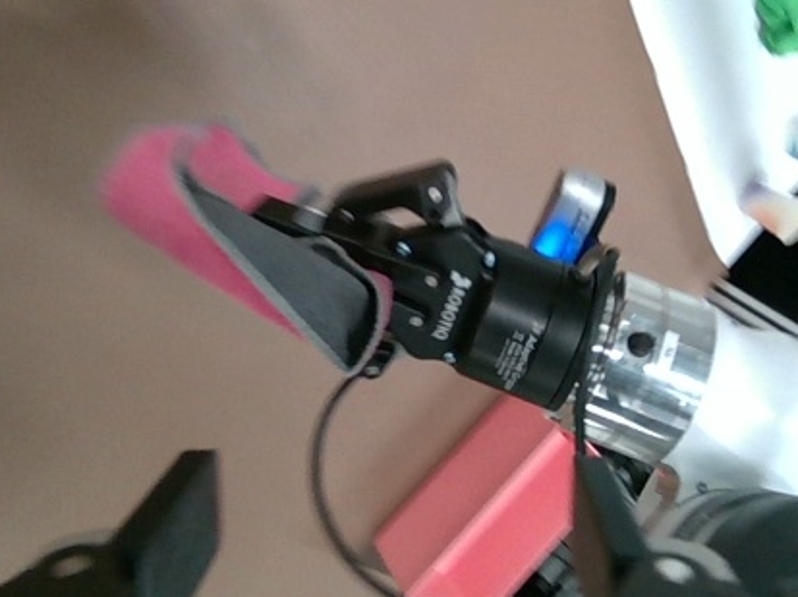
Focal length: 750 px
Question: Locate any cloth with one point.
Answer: (236, 250)

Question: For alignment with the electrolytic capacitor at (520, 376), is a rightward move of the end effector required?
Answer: Not visible

